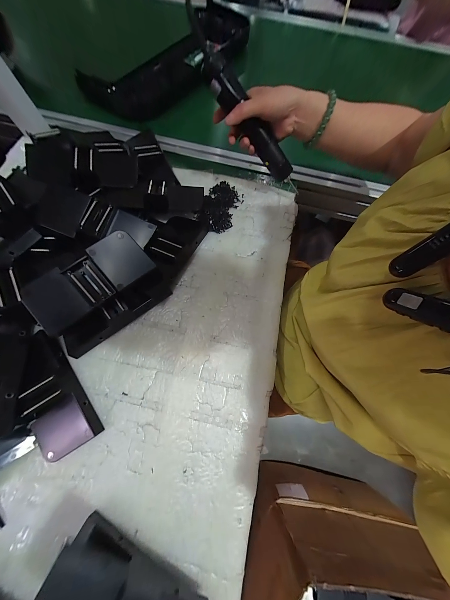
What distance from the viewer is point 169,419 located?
11.31 inches

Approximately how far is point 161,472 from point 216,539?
0.328 ft

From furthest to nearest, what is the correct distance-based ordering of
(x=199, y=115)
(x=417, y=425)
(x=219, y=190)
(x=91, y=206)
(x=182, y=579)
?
1. (x=199, y=115)
2. (x=219, y=190)
3. (x=91, y=206)
4. (x=182, y=579)
5. (x=417, y=425)

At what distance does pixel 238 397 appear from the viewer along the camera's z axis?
0.299 m

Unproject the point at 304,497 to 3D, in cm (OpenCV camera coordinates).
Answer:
(27.4, 68.3, 71.2)

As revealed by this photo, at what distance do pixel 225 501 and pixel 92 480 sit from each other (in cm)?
17.1

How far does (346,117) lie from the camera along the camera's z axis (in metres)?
0.306

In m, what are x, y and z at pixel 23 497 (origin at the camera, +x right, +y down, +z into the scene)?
(-0.250, 0.245, 0.255)

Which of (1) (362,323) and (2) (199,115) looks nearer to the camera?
(1) (362,323)

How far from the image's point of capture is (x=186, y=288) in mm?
350

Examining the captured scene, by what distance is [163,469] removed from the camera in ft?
0.880

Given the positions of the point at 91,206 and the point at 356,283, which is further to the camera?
the point at 91,206

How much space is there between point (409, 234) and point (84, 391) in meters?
0.418

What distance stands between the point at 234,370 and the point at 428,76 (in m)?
1.137

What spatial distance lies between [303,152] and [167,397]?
1.606 ft

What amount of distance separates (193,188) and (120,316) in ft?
0.888

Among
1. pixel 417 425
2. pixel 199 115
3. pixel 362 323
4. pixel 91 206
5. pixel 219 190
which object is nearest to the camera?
pixel 417 425

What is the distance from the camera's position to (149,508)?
0.255 metres

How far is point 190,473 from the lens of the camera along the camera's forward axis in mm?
269

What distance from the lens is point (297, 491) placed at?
0.739 metres

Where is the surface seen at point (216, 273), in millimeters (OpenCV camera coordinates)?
(-14, -46, 361)

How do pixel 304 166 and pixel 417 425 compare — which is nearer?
pixel 417 425

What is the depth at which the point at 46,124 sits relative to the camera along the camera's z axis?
446mm
